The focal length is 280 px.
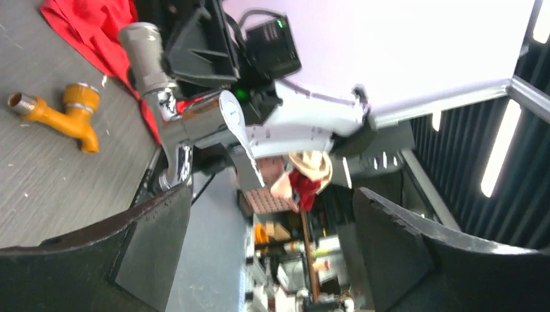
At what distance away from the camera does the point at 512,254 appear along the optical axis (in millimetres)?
49

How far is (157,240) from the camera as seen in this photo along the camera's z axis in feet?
0.351

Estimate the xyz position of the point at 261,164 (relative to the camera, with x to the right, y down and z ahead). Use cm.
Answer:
(-4.6, 2.5, 99.8)

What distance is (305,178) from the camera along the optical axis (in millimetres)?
1028

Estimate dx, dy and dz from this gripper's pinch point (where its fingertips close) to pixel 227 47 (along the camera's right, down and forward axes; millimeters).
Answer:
(-39, -114, 94)

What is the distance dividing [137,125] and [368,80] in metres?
0.626

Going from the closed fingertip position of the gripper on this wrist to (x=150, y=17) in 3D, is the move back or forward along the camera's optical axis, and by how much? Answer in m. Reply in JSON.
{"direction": "forward", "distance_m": 0.083}

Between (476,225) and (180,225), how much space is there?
415.5 centimetres

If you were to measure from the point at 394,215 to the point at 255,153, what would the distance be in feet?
1.500

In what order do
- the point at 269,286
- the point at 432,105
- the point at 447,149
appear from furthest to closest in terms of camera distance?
the point at 447,149
the point at 269,286
the point at 432,105

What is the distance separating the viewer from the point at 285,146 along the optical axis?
54.8 centimetres

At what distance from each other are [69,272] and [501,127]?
3390 mm

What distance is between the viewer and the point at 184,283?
51.9cm

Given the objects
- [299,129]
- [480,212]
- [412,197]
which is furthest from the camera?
[412,197]

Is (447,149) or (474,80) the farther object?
(447,149)

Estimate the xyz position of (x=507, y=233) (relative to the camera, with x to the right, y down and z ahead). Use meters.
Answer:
(2.459, 0.793, 2.926)

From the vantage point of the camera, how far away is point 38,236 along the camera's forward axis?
0.283m

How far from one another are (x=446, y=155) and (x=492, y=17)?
3.417 meters

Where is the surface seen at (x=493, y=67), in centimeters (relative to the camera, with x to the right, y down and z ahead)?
(63.0, -26.1, 79.9)

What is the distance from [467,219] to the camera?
3491 mm

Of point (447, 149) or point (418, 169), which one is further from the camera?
point (418, 169)

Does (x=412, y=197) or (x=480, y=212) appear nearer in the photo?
(x=480, y=212)

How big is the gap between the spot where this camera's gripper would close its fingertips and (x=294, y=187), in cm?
90.8

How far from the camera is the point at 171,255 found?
0.398 ft

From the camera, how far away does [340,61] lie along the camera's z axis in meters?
0.771

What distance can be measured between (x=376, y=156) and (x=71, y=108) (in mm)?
943

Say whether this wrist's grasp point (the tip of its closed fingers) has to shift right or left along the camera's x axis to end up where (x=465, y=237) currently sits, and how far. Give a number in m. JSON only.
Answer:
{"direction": "right", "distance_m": 0.055}
